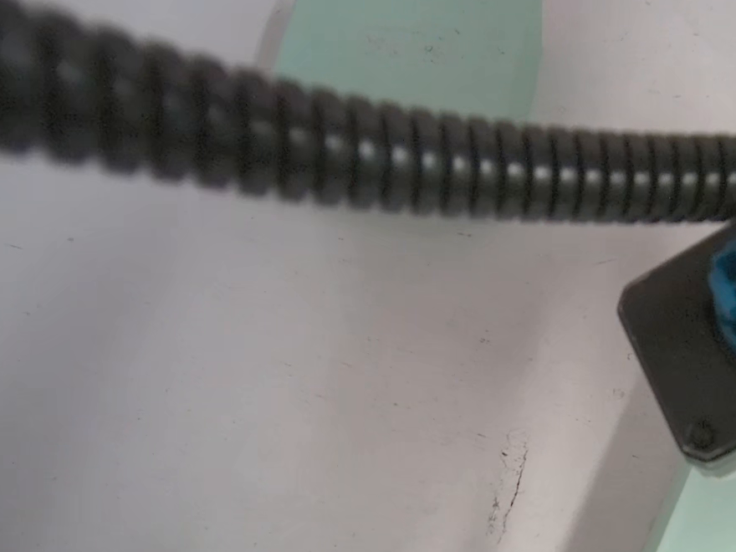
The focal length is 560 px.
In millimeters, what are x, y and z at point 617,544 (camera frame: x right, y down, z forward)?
(85, 87, 172)

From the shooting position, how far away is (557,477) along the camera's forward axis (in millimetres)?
187

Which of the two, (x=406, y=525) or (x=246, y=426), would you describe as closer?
(x=406, y=525)

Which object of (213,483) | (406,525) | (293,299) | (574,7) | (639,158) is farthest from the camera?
(574,7)

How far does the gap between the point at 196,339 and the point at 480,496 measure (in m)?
0.122

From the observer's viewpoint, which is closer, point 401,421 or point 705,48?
point 401,421

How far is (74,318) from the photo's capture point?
10.18 inches

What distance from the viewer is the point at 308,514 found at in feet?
0.671

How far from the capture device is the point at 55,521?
227 millimetres

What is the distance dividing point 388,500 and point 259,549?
4.6 centimetres

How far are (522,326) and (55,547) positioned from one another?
0.577ft

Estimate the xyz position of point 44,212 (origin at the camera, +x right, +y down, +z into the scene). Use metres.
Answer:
(-0.120, -0.019, 0.282)

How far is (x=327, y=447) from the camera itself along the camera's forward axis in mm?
212

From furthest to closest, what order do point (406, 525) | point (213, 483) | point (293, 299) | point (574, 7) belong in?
point (574, 7) > point (293, 299) > point (213, 483) > point (406, 525)

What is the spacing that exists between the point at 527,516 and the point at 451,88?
14.8cm

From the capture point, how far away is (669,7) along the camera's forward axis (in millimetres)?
260

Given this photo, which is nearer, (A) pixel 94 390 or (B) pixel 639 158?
(B) pixel 639 158

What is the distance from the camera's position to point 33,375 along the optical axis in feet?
0.827

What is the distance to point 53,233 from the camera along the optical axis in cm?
27.7

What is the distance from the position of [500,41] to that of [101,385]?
19.0 centimetres

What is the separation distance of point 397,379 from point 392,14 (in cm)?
13.0

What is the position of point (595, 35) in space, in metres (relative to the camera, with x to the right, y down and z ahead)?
(0.106, -0.106, 0.261)

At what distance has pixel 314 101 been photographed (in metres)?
0.058
